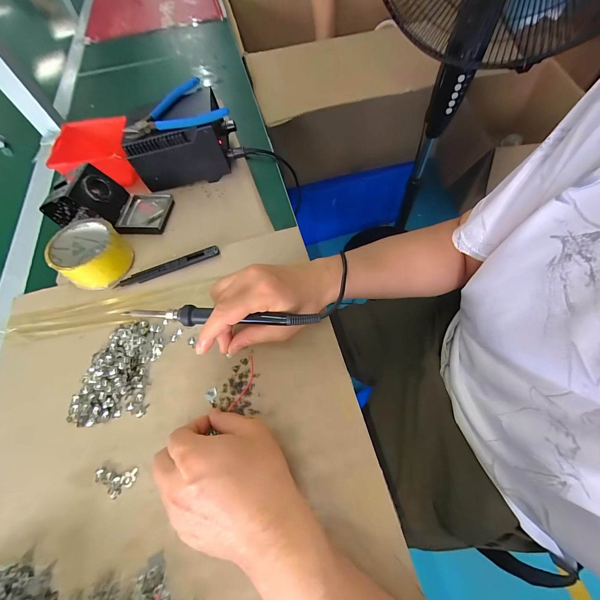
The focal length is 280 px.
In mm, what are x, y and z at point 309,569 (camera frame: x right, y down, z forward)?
(6, 173, 180)

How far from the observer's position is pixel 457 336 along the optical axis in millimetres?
409

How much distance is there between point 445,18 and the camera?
54.0 centimetres

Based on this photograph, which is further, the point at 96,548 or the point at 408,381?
the point at 408,381

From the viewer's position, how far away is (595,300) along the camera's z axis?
193 millimetres

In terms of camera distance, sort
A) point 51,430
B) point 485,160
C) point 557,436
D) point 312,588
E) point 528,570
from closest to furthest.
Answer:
point 312,588 → point 557,436 → point 51,430 → point 528,570 → point 485,160

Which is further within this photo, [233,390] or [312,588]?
[233,390]

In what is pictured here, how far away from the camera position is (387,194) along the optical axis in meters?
1.223

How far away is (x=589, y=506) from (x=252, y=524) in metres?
0.243

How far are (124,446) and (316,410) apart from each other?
20.2 centimetres

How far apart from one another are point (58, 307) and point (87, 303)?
0.126 feet

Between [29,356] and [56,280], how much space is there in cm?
11.1

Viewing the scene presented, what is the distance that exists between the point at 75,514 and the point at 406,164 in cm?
130.4

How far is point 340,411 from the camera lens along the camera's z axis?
0.964 ft

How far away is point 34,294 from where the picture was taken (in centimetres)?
38.7

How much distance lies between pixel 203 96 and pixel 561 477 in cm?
63.8

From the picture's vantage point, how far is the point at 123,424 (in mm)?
301

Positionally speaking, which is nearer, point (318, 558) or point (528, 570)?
point (318, 558)

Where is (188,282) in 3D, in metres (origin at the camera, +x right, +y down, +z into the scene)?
(-0.151, -0.023, 0.381)

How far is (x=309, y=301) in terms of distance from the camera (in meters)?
0.305

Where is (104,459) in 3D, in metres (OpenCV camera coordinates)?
(-0.198, 0.163, 0.285)

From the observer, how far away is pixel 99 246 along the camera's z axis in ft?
1.381

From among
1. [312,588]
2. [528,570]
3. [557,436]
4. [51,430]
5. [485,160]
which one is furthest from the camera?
[485,160]
